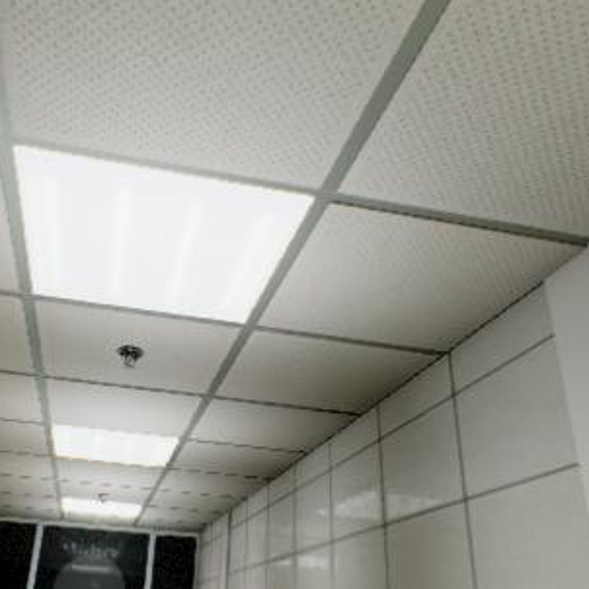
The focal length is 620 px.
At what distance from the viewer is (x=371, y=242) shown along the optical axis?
7.55ft

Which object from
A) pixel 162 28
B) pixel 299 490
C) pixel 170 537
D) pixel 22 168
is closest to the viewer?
pixel 162 28

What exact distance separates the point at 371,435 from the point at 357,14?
2809 mm

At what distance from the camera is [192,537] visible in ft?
29.1

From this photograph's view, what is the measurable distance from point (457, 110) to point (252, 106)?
542 mm

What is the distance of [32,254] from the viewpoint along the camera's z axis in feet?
7.64

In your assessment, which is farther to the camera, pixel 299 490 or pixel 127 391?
pixel 299 490

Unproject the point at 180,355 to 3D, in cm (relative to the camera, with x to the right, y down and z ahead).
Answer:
(-61, 33, 319)

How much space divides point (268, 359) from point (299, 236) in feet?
3.61

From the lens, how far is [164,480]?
5830 mm

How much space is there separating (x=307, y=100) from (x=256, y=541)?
5.17m

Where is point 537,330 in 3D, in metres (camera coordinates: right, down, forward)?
(0.92, 0.15, 2.57)

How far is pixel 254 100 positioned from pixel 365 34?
1.08ft

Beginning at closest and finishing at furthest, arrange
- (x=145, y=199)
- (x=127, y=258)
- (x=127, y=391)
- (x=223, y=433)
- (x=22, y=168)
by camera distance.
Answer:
(x=22, y=168)
(x=145, y=199)
(x=127, y=258)
(x=127, y=391)
(x=223, y=433)

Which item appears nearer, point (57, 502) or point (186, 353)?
point (186, 353)

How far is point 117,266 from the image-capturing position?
241 centimetres

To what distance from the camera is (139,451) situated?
489 cm

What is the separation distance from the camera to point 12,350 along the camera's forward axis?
3.13 m

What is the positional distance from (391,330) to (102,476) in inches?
157

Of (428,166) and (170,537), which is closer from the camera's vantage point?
(428,166)

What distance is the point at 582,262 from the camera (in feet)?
7.76

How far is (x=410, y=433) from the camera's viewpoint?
339cm

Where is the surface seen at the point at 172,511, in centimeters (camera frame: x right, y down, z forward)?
(-152, 268, 737)
